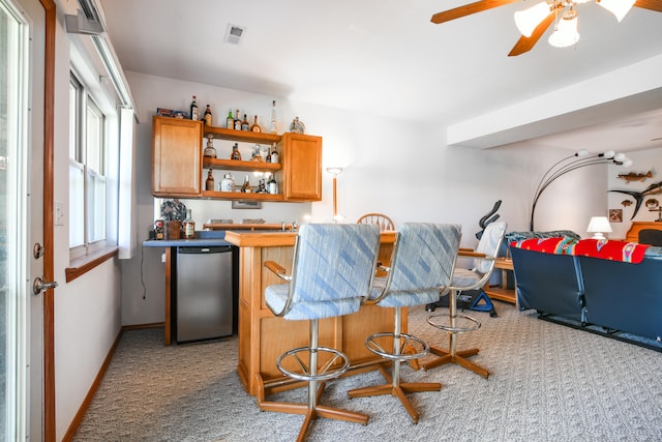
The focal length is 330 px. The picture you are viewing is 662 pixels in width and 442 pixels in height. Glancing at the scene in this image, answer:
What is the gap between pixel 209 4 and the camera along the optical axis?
92.6 inches

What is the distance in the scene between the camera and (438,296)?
2012 mm

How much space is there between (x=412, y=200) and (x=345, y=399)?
3472 mm

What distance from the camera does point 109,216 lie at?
2900mm

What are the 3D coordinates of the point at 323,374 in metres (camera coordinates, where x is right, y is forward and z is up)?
(-0.04, 1.77, -0.82)

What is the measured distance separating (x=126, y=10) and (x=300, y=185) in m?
2.11

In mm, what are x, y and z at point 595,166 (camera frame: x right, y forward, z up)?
(5542, 6961, 1150)

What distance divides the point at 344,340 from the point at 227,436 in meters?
0.96

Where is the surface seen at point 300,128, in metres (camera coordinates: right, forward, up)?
(-0.37, 3.97, 1.10)

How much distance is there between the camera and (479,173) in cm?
560

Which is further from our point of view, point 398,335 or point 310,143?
point 310,143

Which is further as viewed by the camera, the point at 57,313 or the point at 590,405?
the point at 590,405

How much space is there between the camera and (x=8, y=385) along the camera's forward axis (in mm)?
1162

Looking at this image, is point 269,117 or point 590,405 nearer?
point 590,405

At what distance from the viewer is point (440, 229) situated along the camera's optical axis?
1.89 meters

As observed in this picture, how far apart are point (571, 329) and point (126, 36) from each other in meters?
4.94

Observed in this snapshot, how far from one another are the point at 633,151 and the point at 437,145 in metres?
4.81

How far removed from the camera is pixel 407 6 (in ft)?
7.63

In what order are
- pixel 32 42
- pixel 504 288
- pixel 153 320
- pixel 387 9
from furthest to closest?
pixel 504 288
pixel 153 320
pixel 387 9
pixel 32 42

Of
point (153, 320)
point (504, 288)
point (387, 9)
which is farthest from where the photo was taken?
point (504, 288)

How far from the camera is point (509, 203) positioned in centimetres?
592

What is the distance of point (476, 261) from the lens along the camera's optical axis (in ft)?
8.36

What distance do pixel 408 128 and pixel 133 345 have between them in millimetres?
4302
